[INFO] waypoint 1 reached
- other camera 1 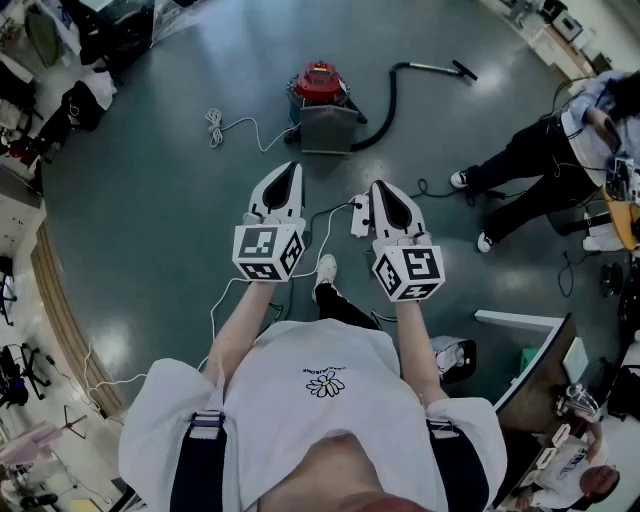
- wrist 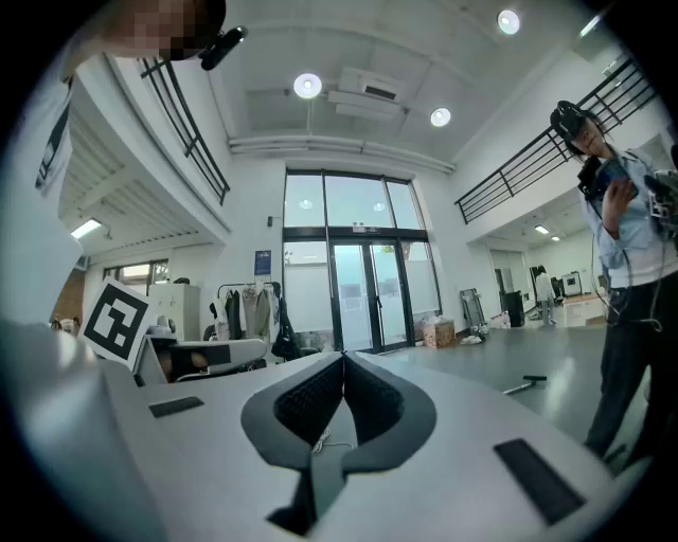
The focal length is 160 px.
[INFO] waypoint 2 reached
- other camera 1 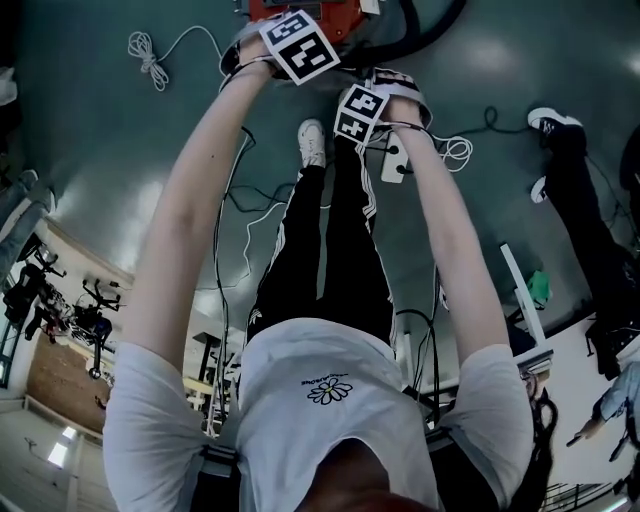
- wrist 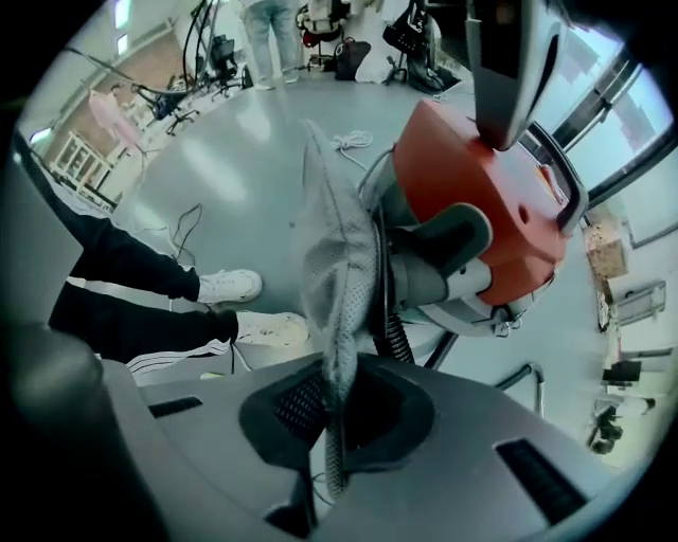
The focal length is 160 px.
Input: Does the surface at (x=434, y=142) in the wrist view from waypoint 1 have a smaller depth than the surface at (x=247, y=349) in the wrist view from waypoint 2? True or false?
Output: false
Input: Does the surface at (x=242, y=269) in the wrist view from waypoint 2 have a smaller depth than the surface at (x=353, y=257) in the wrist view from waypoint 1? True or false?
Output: true
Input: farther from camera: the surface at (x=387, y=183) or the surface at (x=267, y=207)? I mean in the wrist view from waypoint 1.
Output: the surface at (x=387, y=183)
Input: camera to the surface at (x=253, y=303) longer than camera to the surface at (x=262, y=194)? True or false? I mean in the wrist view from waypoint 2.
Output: false
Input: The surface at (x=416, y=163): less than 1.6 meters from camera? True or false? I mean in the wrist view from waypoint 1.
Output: false
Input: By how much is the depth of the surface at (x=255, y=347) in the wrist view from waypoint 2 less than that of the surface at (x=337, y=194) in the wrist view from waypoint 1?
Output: 3.22 meters
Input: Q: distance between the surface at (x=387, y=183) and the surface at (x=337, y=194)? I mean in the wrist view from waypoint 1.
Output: 1.57 meters
